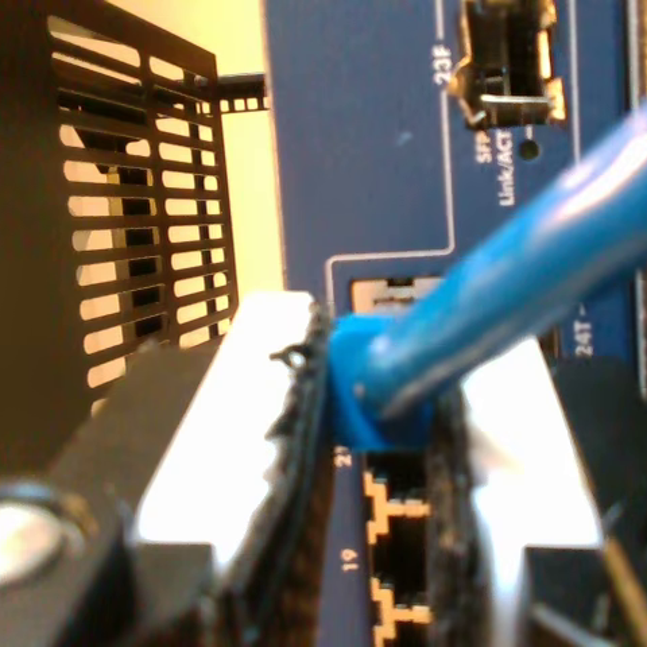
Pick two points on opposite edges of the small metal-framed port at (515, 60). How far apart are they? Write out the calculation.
Physical span ≈ 1.1 cm
Opposite edges: (458, 66), (553, 57)
Apparent span = sqrt((553 - 458)^2 + (66 - 57)^2) = 95 px
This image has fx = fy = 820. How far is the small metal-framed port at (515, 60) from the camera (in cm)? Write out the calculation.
Depth = focal length * physical span / apparent span = 820 * 1.1 / 95 = 9.5 cm
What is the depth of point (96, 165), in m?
0.36
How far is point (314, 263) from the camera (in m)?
0.10
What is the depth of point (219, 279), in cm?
50.4
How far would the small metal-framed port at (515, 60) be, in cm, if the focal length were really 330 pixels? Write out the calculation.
Depth = focal length * physical span / apparent span = 330 * 1.1 / 95 = 3.8 cm
